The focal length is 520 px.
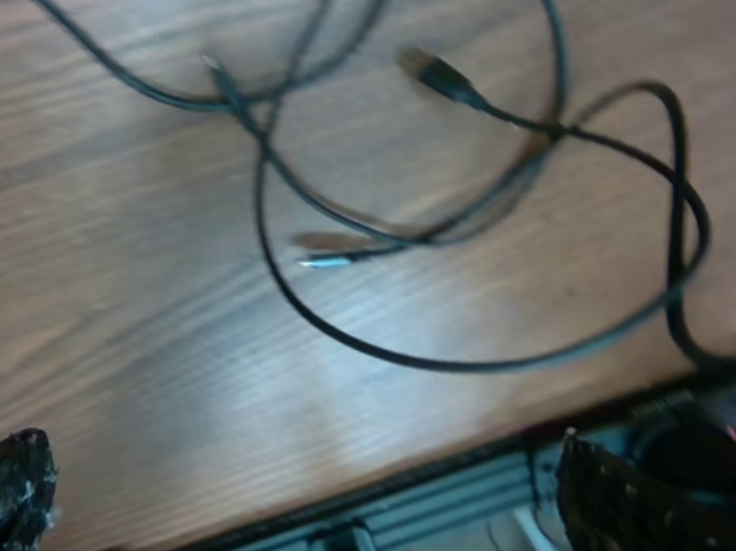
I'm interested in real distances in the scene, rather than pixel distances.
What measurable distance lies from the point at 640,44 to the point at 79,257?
33.0cm

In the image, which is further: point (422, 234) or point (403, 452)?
point (403, 452)

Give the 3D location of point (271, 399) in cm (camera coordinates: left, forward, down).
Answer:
(6.4, 34.1, 8.3)

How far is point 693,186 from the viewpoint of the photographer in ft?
1.13

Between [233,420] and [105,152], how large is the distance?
187 millimetres

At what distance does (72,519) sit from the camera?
347mm

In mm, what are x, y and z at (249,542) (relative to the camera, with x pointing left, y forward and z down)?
(87, 370, 195)

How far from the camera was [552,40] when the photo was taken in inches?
11.30

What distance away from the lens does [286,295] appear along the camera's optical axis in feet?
1.03

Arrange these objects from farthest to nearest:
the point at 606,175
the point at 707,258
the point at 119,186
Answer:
the point at 707,258 → the point at 606,175 → the point at 119,186

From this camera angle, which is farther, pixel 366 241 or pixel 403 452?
pixel 403 452

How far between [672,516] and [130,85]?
0.27m

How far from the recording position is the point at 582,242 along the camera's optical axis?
13.53 inches

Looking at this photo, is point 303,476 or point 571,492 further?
point 303,476

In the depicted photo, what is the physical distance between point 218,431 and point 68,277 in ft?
0.46

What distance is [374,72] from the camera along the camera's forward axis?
272mm

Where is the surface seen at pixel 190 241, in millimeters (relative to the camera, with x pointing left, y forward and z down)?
(101, 286, -19)

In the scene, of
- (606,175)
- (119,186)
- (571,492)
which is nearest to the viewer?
(571,492)

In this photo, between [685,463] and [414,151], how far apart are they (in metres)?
0.27

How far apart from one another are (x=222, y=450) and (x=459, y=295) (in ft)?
0.63

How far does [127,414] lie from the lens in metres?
0.32

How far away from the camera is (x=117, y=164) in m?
0.26

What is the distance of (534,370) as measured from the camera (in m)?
0.38
